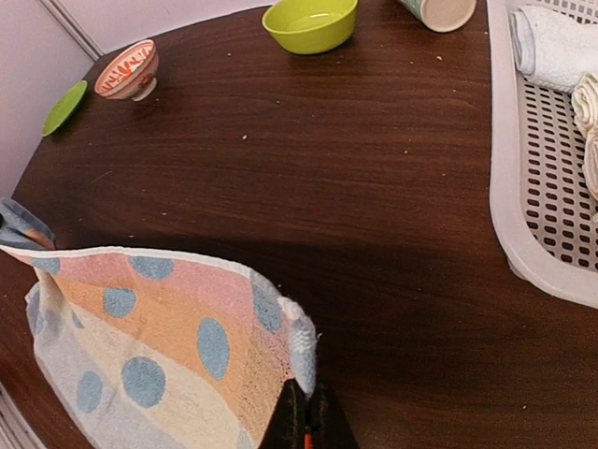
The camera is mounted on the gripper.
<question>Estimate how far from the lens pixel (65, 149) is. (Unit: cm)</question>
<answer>45 centimeters</answer>
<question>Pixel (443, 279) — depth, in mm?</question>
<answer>201 millimeters</answer>
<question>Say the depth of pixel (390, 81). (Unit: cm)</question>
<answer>29 centimeters</answer>
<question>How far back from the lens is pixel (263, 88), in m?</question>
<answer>0.34 meters</answer>
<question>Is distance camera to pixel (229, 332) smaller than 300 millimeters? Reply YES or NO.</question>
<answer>YES</answer>
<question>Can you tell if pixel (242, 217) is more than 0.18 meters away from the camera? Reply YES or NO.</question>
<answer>YES</answer>
